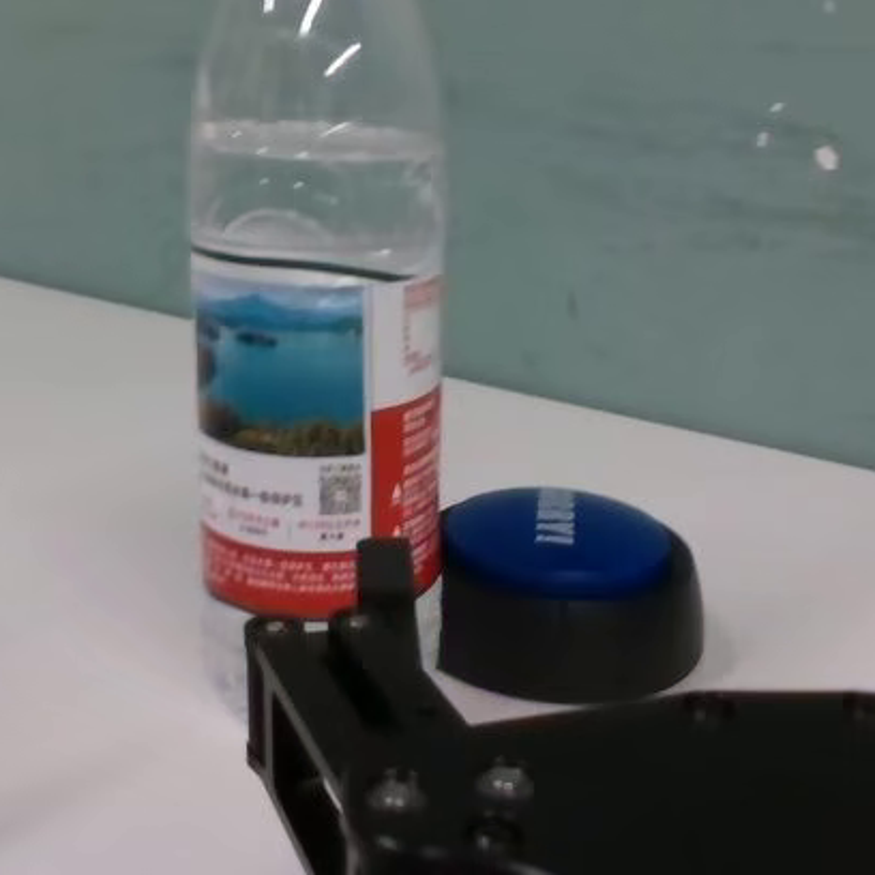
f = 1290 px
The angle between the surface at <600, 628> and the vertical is 10°.
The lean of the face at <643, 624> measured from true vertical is 11°.
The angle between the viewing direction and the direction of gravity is 71°.
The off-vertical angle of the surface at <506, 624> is 11°.
